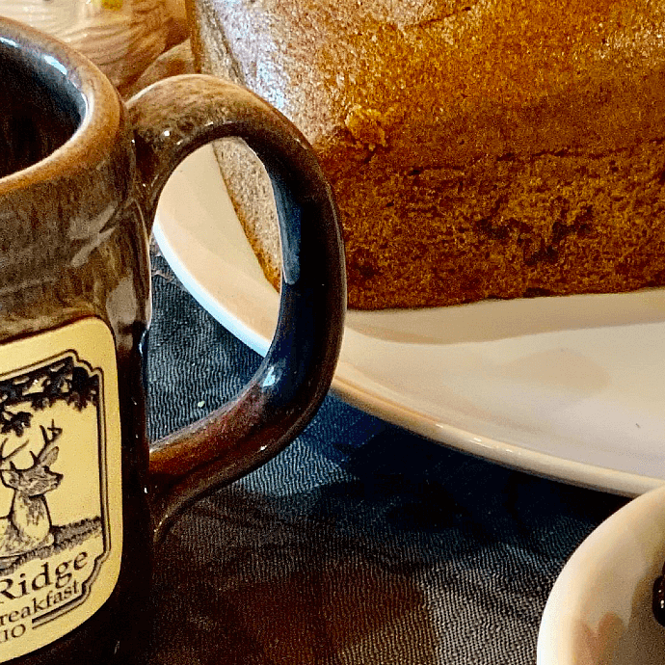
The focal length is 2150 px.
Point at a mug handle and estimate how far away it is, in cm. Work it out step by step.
Location: (302, 282)
Opposite edges: (238, 86), (253, 467)
Span in pixels = sqrt((253 - 238)^2 + (467 - 86)^2) = 381 px
Real span ≈ 6.8 cm
Depth = focal length * real span / span in pixels = 2150 * 6.8 / 381 = 38.4 cm
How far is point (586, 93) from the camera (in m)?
0.48
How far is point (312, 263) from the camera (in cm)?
38.6
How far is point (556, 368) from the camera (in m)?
0.47
